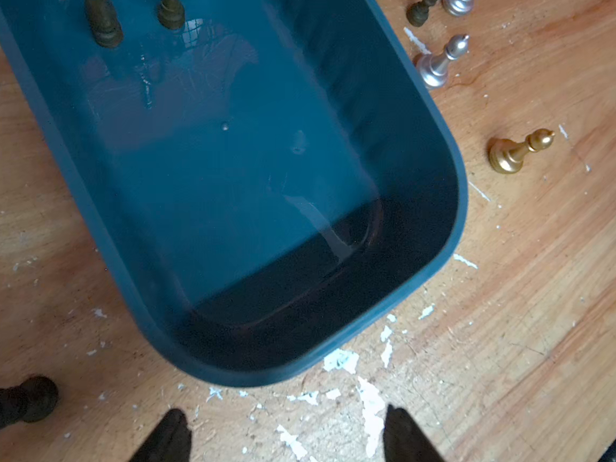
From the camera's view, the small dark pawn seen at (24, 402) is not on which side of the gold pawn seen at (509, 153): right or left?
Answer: right
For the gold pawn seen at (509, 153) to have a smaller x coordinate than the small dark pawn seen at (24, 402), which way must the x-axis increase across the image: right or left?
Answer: left
